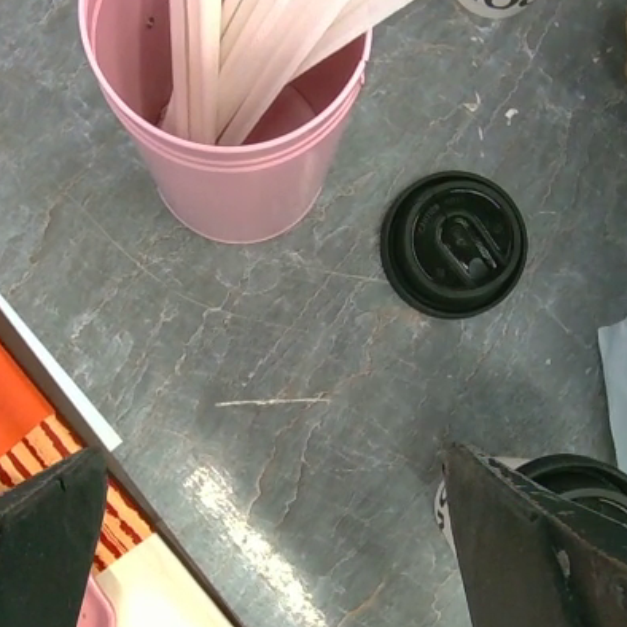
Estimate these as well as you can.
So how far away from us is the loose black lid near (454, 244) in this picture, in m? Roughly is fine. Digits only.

0.37

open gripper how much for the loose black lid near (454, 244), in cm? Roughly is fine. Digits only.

9

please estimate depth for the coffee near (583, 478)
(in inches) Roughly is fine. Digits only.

11

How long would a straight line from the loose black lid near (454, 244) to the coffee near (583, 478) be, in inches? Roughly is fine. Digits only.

6

